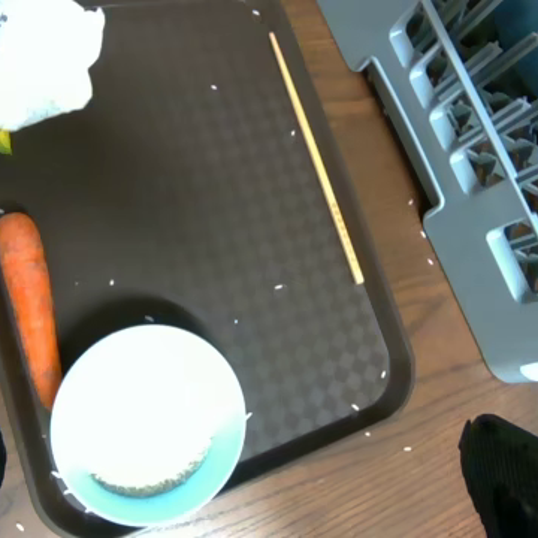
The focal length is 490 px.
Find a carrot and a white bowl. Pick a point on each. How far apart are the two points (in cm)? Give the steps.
Carrot: pixel (17, 233), depth: about 31.9 cm
White bowl: pixel (150, 371), depth: about 32.8 cm
Difference in the image plane: about 12.6 cm
Depth difference = 32.8 - 31.9 = 0.9 cm
Total distance = sqrt(difference in the image plane^2 + depth difference^2) = sqrt(12.6^2 + 0.9^2) = 12.6 cm
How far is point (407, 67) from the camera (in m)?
0.41
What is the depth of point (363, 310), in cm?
41.0
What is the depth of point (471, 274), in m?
0.42
